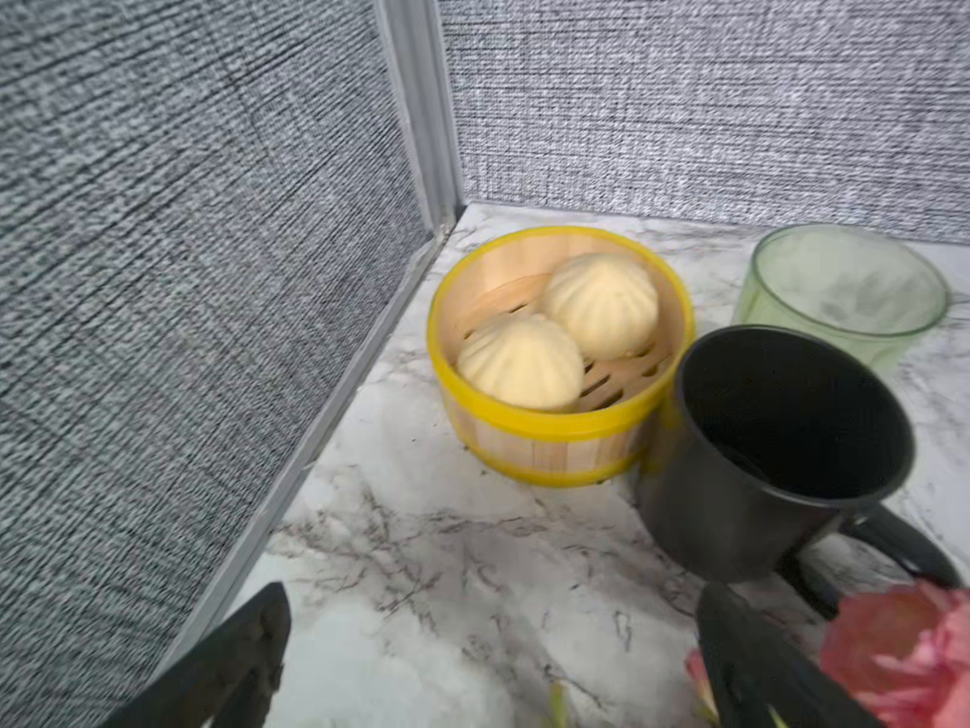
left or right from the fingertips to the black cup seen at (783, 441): right
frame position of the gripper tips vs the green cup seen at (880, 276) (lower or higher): lower
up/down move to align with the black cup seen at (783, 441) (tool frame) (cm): 2.9 down
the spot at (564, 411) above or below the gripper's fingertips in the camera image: above
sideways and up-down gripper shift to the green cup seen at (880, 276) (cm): 20.7 to the right, 3.4 up
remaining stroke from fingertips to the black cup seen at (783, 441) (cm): 9.9
